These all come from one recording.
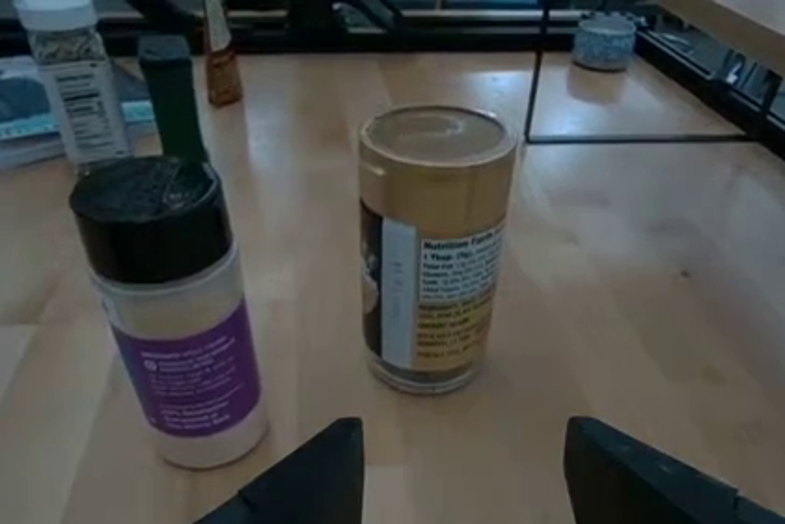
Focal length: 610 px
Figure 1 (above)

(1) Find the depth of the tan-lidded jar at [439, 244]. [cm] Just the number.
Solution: 22.4
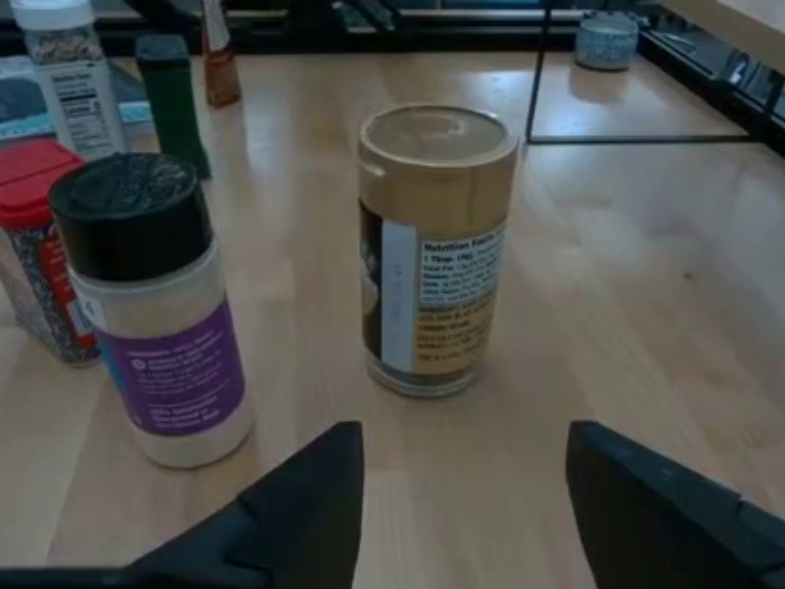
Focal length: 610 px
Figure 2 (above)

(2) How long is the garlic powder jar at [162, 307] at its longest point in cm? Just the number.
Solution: 11.5
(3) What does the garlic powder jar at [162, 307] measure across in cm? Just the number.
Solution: 4.3
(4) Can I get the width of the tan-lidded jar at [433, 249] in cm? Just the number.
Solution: 5.5
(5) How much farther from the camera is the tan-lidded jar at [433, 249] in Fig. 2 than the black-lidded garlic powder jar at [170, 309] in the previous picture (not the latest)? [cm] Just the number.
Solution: 3.7
